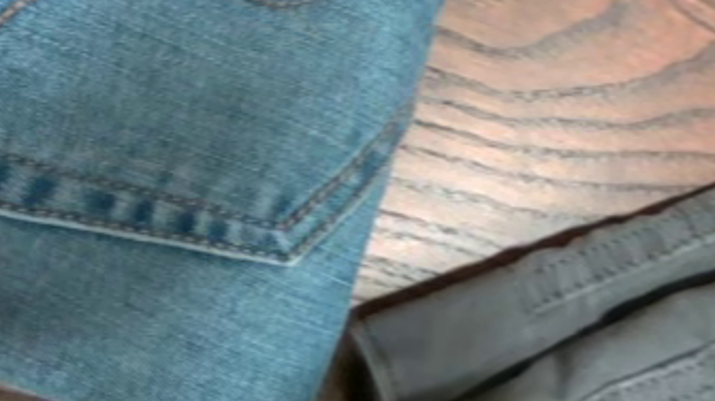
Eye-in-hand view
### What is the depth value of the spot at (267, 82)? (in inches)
Close to 5.5 inches.

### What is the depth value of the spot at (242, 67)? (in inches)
Close to 5.4 inches.

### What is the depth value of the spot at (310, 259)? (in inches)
Close to 5.6 inches.

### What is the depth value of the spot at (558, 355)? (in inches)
Close to 6.2 inches.

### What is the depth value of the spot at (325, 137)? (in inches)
Close to 5.5 inches.

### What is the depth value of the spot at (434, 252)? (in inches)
Close to 6.7 inches.

